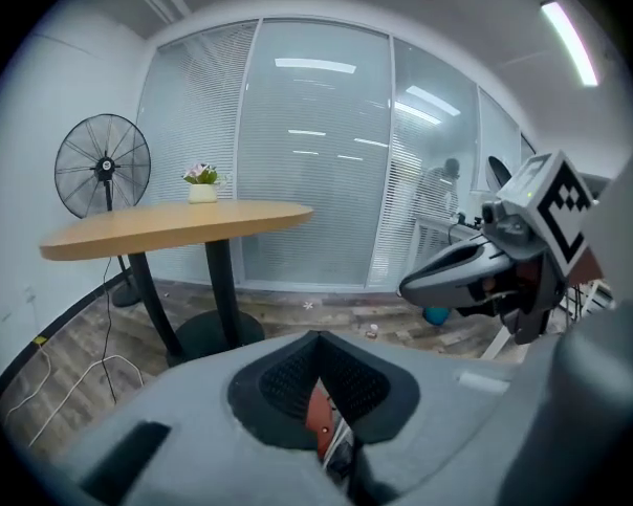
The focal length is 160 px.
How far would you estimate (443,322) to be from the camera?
997mm

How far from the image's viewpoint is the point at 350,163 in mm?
1030

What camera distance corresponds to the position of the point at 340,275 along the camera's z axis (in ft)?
4.434

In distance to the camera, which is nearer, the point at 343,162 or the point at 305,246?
the point at 343,162

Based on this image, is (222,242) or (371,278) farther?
(371,278)

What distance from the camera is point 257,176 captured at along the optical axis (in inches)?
39.66

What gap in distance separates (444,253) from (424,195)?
1.354m

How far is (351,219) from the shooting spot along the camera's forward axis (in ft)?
3.867

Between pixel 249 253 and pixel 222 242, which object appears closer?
pixel 222 242

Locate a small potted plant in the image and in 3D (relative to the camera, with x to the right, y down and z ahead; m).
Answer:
(202, 184), at (-0.462, -0.278, 0.534)

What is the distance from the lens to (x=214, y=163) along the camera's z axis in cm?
93.6

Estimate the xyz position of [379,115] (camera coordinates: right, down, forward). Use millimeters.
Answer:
(469, -1024, 908)

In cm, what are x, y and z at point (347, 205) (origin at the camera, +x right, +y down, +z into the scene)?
(23.0, -35.2, 113.8)

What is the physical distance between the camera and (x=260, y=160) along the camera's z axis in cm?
97.0

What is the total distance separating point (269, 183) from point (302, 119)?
0.505m

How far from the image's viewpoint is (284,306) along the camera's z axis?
1179 millimetres

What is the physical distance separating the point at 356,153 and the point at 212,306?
156.7 cm

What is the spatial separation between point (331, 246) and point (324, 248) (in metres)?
0.061

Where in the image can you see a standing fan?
(104, 169)
